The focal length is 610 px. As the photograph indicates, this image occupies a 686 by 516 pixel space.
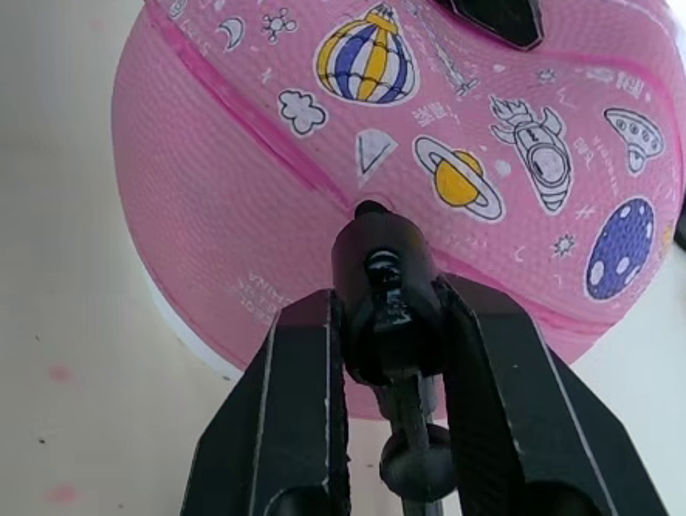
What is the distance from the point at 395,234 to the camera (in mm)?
104

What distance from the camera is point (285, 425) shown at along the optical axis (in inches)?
2.58

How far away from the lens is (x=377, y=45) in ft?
0.423

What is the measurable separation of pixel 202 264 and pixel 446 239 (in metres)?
0.063

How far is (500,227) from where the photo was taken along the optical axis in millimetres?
127

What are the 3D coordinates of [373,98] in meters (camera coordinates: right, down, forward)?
(0.007, -0.033, 0.126)

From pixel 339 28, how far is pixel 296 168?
0.032 meters

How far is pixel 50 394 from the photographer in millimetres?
194

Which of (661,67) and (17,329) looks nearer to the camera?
(661,67)

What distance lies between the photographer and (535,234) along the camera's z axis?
0.429 ft

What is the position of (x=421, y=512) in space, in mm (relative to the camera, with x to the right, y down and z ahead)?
(14, 44, 104)

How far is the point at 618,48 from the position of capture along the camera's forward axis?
0.481 ft

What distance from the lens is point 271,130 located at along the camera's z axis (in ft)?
0.417

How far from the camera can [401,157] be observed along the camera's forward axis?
0.405 ft

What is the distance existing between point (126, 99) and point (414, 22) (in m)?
0.075

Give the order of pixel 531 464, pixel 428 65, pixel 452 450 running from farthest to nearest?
pixel 428 65 > pixel 452 450 > pixel 531 464

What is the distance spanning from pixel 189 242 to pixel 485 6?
0.292 feet

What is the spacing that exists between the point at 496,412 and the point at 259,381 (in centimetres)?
2.8

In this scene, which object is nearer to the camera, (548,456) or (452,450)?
(548,456)

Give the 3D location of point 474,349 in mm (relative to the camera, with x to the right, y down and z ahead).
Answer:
(17, 12, 77)

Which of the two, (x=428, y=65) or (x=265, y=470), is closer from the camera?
(x=265, y=470)

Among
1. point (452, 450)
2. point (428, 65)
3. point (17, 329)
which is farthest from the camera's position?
point (17, 329)

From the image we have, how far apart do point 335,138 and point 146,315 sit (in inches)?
5.28
